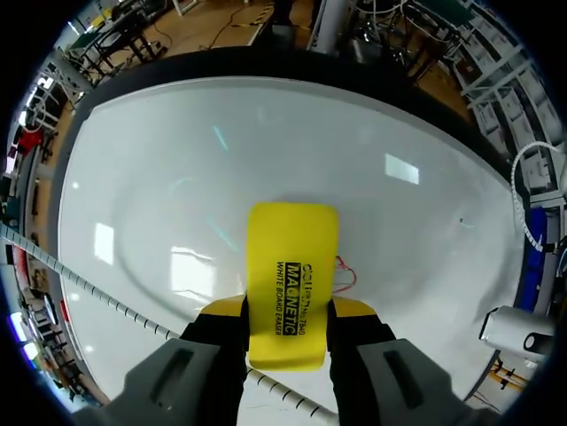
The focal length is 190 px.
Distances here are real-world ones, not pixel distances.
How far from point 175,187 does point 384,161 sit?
0.17 metres

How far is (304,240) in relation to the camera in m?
0.09

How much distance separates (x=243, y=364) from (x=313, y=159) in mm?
132

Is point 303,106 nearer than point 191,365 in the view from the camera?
No

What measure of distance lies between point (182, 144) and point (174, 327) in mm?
154

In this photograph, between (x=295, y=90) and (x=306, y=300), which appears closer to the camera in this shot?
(x=306, y=300)

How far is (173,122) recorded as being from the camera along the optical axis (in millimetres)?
130

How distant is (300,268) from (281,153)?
82mm

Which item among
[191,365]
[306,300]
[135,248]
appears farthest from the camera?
[135,248]

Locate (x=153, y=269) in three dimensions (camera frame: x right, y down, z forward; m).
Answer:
(-0.110, 0.042, 0.120)

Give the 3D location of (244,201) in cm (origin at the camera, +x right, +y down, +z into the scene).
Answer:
(-3.0, -1.1, 12.6)

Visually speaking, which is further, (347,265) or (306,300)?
(347,265)

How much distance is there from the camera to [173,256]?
121mm

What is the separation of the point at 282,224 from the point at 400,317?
0.13m

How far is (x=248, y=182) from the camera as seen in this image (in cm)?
12.7

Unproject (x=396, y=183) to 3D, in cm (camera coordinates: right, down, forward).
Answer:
(8.7, -2.7, 13.0)

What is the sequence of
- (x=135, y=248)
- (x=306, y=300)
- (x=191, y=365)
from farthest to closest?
(x=135, y=248)
(x=306, y=300)
(x=191, y=365)

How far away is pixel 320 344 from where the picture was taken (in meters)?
0.09

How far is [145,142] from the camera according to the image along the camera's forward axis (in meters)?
0.13

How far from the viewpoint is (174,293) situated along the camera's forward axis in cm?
11.9

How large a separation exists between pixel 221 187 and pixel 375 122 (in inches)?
5.39

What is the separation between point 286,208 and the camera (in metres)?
0.10

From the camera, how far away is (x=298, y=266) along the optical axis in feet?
0.30
